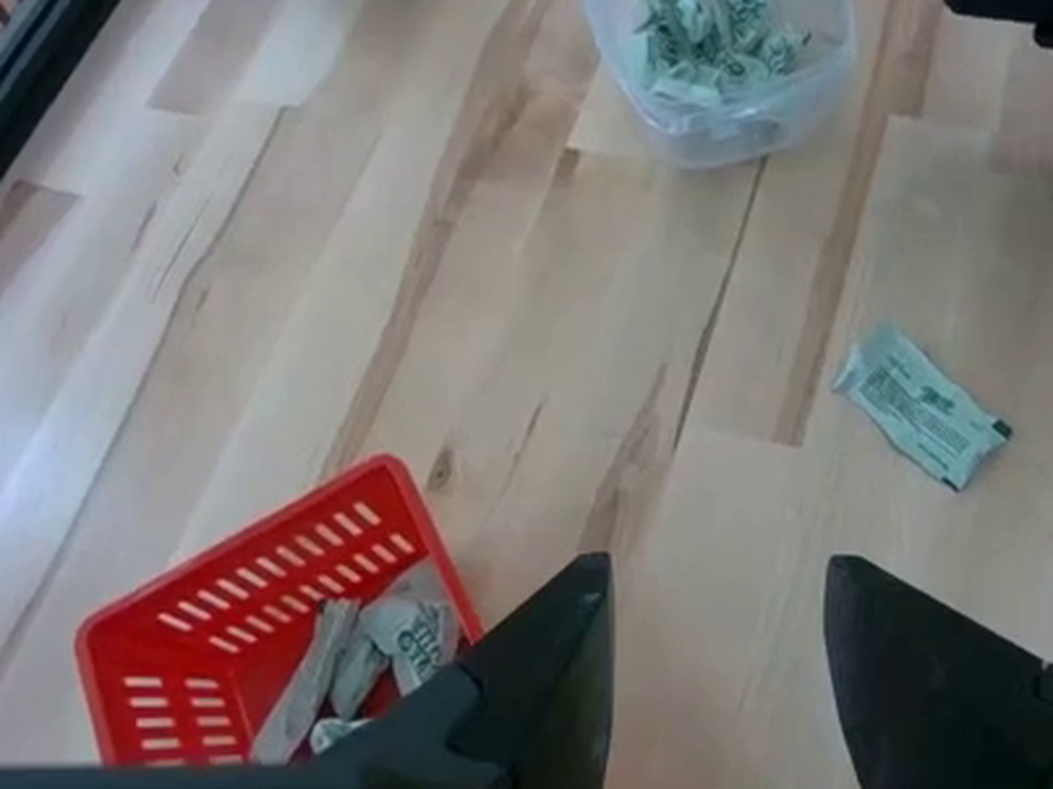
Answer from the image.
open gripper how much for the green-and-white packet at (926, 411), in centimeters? 3.1
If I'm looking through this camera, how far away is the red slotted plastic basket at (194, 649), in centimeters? 28.3
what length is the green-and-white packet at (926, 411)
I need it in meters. 0.060
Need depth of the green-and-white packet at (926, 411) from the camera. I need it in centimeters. 30.0
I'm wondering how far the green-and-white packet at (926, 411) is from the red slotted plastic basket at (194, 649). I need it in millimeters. 264
